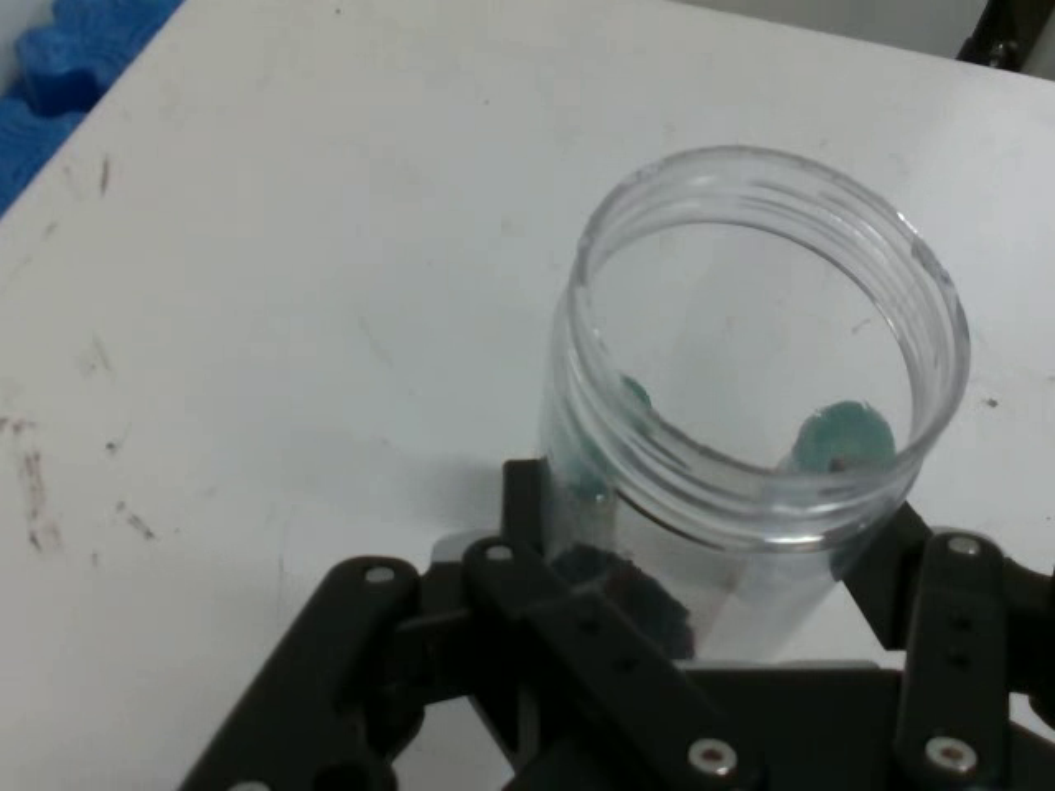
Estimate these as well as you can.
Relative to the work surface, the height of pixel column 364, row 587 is 24.8 centimetres.
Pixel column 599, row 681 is 27.3 centimetres above the work surface.
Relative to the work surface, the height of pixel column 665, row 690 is 27.5 centimetres.
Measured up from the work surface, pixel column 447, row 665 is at 23.9 centimetres.
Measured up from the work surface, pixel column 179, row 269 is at 0.0 centimetres.
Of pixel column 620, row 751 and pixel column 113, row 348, pixel column 113, row 348 is lower.
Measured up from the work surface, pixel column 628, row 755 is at 27.7 centimetres.
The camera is 37.6 centimetres above the work surface.
